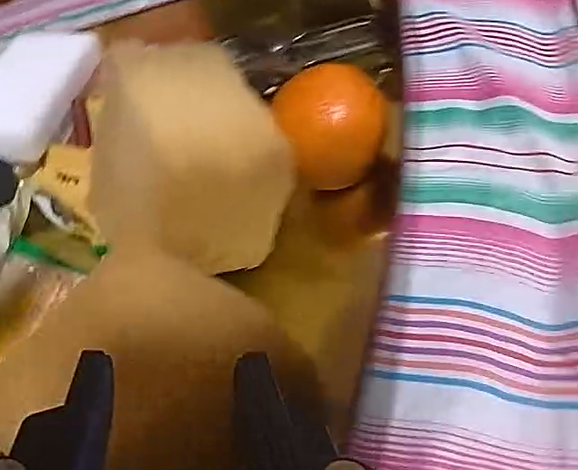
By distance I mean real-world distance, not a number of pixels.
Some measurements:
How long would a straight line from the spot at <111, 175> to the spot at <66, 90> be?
3.7 inches
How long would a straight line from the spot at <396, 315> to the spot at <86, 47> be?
8.4 inches
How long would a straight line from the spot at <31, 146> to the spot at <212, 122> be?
4.4 inches
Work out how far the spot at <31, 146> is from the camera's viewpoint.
9.7 inches
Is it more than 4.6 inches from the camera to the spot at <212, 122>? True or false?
true
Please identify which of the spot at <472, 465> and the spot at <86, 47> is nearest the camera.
the spot at <472, 465>
